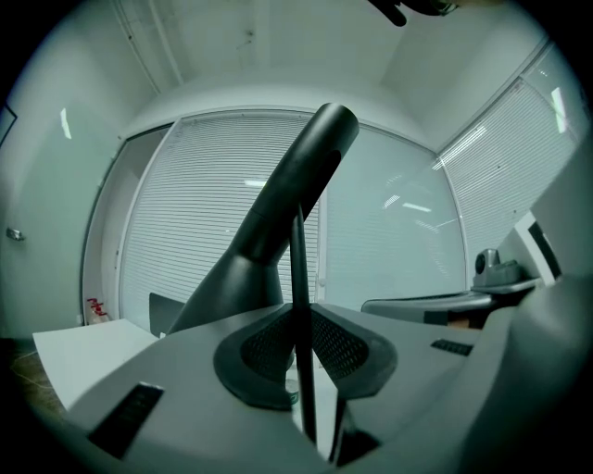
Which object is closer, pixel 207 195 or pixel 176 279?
pixel 176 279

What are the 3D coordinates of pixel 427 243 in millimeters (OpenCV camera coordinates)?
(847, 50, 719)

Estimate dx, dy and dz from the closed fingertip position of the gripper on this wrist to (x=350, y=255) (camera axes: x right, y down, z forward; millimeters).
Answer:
(254, 44, 554)

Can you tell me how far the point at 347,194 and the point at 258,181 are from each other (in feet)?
1.638

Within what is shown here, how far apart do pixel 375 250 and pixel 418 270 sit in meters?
0.339

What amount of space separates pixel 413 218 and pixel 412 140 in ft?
2.829

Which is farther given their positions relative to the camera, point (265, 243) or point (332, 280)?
point (332, 280)

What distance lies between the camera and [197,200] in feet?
2.147

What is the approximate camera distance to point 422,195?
80.0cm

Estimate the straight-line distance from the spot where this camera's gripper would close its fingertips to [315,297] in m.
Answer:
0.539

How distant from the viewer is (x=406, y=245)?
70.1cm

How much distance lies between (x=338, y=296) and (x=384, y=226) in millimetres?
466

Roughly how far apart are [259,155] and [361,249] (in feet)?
2.585

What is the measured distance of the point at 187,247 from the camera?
0.594 meters

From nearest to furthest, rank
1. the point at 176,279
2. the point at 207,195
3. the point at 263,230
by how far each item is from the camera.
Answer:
1. the point at 263,230
2. the point at 176,279
3. the point at 207,195

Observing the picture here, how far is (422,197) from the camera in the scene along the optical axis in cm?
79.5

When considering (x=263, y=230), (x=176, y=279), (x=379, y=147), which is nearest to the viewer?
(x=263, y=230)

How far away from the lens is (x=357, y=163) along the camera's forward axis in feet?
2.627

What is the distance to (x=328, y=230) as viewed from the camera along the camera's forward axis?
68.7cm

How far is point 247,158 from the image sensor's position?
29.16 inches

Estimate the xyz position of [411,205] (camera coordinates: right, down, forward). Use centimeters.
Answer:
(75.8, -20.9, 76.8)

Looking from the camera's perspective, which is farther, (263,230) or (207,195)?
(207,195)

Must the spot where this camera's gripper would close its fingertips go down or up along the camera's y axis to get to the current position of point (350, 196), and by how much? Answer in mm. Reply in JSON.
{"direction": "up", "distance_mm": 276}

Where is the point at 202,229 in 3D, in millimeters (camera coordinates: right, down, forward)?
(-479, -37, 624)

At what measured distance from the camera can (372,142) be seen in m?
0.866

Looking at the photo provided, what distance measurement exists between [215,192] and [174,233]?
0.315m

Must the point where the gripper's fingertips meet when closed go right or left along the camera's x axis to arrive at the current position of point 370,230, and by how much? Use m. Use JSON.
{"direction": "right", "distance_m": 0.382}
